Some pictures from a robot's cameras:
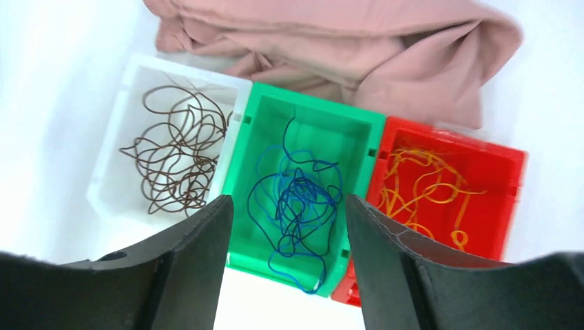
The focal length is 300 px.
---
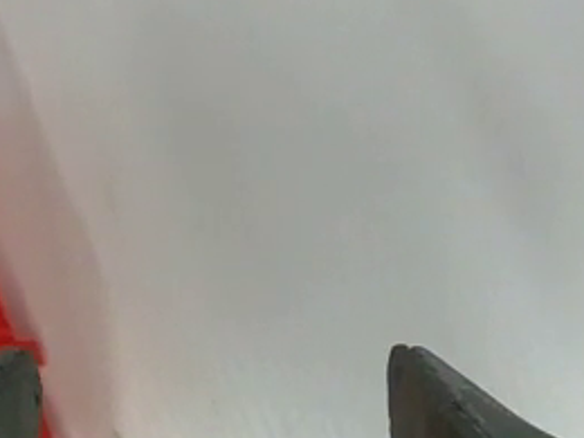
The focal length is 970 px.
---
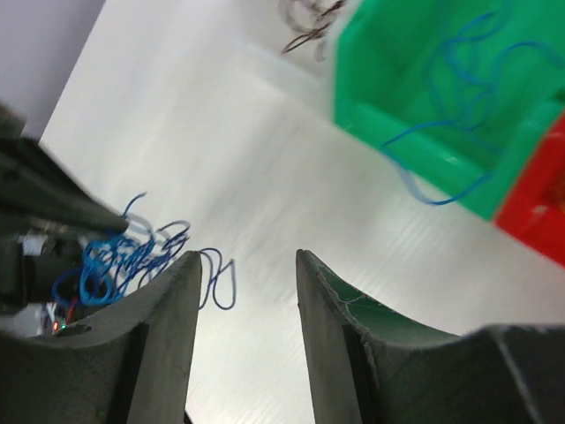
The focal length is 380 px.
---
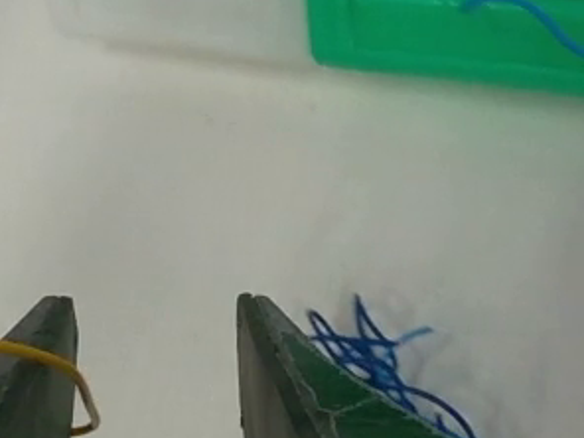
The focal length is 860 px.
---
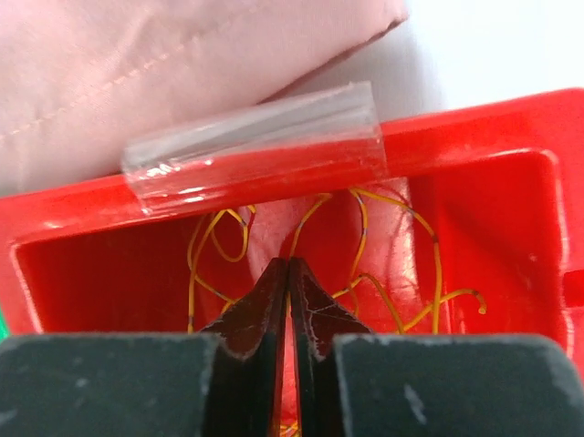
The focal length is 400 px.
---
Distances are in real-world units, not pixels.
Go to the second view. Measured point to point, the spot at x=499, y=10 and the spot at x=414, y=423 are 0.206 metres apart.
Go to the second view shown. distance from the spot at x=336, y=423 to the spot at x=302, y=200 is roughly 0.073 metres
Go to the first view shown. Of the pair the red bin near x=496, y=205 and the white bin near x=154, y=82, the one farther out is the white bin.
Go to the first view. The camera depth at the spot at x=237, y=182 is 0.265 metres.
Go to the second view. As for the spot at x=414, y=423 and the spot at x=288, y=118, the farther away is the spot at x=288, y=118.
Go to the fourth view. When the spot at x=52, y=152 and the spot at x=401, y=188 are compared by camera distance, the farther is the spot at x=52, y=152.
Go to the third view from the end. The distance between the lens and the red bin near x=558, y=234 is 0.189 metres.
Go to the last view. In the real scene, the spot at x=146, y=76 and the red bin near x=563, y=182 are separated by 0.080 metres, point to point.
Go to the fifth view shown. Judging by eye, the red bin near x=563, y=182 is 0.066 metres from the camera.
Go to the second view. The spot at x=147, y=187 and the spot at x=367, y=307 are 0.088 metres apart.
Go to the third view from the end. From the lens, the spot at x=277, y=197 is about 0.332 metres away.
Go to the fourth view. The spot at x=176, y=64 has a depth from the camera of 0.357 metres.
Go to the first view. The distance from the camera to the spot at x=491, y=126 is 0.324 metres.
